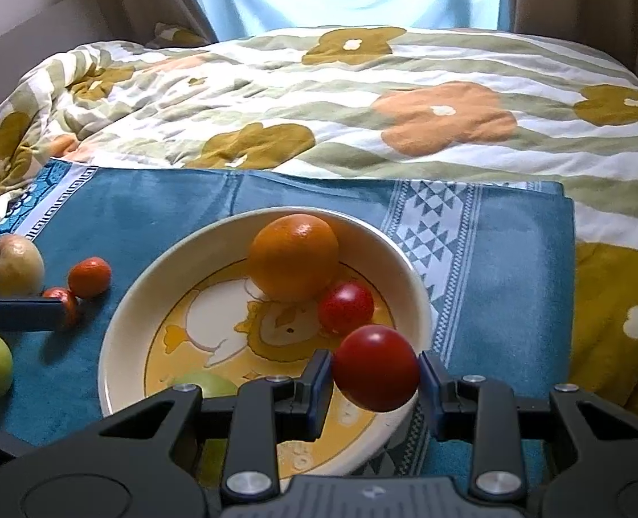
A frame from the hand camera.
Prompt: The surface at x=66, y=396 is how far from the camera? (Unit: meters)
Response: That's 0.264 m.

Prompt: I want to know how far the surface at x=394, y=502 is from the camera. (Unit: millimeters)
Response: Around 53 mm.

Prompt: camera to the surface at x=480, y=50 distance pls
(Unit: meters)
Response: Depth: 0.925 m.

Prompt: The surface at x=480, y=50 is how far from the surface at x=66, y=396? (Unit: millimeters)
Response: That's roughly 1084 mm.

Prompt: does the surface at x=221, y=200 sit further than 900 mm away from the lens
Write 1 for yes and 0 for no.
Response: 0

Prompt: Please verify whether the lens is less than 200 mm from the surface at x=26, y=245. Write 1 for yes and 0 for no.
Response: 0

